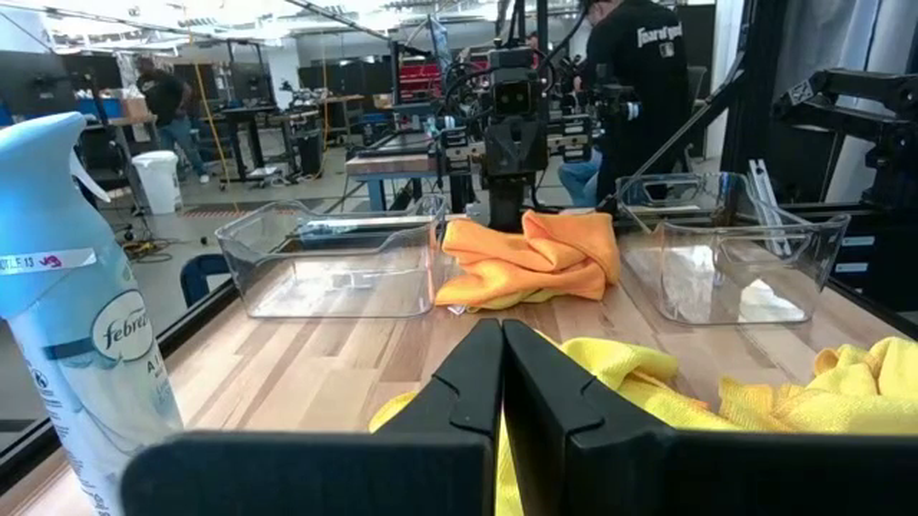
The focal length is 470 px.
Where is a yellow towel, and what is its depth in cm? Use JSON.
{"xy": [858, 400], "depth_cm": 27.0}
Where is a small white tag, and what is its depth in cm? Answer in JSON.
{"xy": [46, 258], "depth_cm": 22.8}
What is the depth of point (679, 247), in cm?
46.6
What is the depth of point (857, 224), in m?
0.711
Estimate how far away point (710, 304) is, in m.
0.474
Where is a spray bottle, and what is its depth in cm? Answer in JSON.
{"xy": [72, 300], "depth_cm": 23.7}
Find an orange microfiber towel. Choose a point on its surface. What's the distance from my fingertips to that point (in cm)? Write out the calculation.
Where the fingertips would meet: at (505, 343), depth ≈ 11.0 cm
Orange microfiber towel: at (540, 264), depth ≈ 52.6 cm
Forward = object depth − fingertip depth = 52.6 − 11.0 = 41.6 cm
Right of the fingertips ≈ 7.8 cm
Down from the fingertips ≈ -1.7 cm
Total distance = √(forward² + right² + down²) = √(41.6² + 7.8² + (-1.7)²) = 42.4 cm
